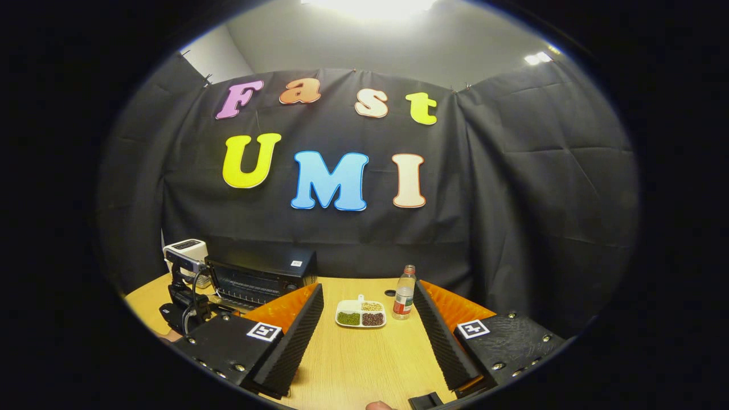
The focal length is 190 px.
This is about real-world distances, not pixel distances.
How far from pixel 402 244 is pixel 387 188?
28.7 cm

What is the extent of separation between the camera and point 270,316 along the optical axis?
0.080 m

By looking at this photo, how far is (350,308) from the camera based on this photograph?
1.628ft

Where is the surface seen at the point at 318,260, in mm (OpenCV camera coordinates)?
(-204, 254, 745)

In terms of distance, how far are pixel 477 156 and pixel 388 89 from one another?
24.73 inches

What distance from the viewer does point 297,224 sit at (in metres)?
0.739

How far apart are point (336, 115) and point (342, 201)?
0.465 m

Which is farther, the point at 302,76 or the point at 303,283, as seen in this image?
the point at 302,76

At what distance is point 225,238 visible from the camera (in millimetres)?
692

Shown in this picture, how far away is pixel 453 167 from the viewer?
832 mm

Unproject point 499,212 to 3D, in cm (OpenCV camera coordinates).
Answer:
(58.2, 1.9, 64.4)

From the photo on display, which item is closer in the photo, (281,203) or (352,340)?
(352,340)

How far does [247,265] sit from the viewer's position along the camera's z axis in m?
0.404

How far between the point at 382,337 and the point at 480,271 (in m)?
0.585

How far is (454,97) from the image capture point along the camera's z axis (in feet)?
2.820

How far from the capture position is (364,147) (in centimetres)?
77.1

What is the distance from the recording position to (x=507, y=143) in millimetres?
595

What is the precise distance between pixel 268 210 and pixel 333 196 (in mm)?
301

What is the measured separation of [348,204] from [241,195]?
507 millimetres

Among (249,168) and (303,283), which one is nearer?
(303,283)

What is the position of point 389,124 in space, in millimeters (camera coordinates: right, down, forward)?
(112, -455, 788)
